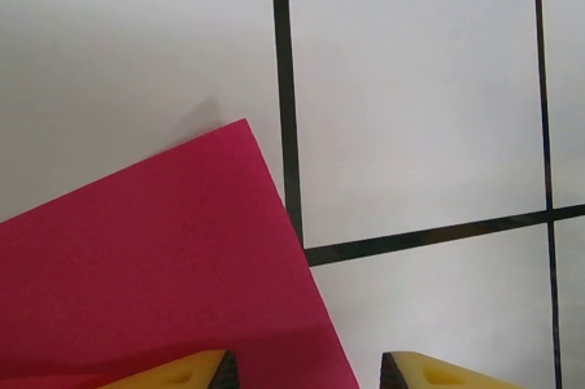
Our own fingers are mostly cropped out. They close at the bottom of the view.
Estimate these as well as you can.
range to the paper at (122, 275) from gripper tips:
1.5 in
